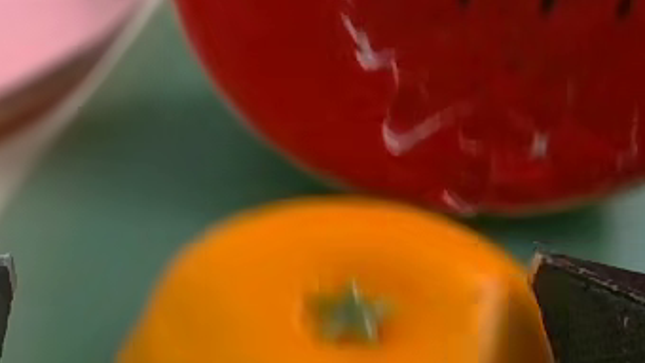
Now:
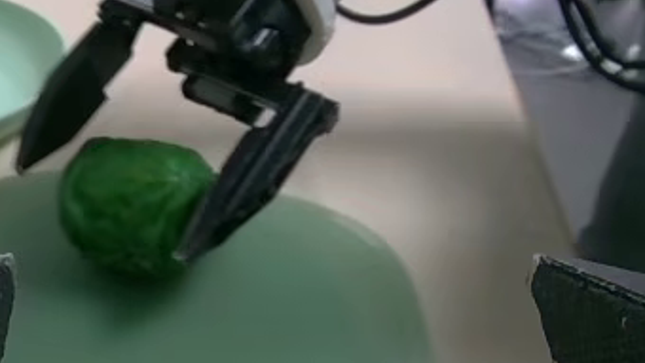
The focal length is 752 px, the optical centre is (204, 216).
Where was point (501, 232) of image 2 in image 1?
out of view
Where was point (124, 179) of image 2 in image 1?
out of view
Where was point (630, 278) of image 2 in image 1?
on the gripper
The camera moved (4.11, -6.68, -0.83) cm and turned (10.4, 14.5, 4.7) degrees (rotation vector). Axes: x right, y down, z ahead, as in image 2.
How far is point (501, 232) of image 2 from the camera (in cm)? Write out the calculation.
Same point in image 1: out of view, so can't triangulate
Depth ≈ 33.6 cm
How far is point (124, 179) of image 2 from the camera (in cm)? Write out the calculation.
Same point in image 1: out of view, so can't triangulate
Depth ≈ 26.7 cm
